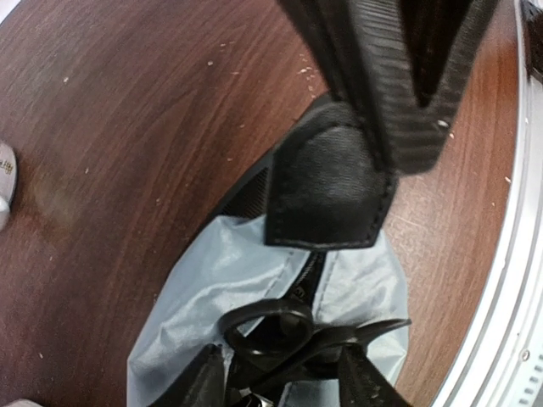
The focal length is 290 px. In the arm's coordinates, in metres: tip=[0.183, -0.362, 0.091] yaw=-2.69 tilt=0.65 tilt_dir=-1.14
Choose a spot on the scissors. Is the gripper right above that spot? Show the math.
Scissors: pixel (302, 352)
Where the gripper would land: (282, 359)
Gap right in the image: about 0.006 m
Gap up in the image: about 0.006 m
Image right, in the arm's axes = (cos(yaw), sin(yaw)) = (cos(-2.69), sin(-2.69)) = (-0.900, -0.436)
Image up, in the arm's axes = (-sin(yaw), cos(yaw)) = (0.436, -0.900)
Move = gap right * image right + gap up * image up = 0.006 * (-0.900, -0.436) + 0.006 * (0.436, -0.900) = (-0.003, -0.008) m
Goal = tip + move = (0.183, -0.362) + (-0.003, -0.008) = (0.180, -0.370) m
Distance to move = sqrt((-0.003)^2 + (-0.008)^2) = 0.009 m
Lined up (within 0.02 m)? 0.009 < 0.02, so yes
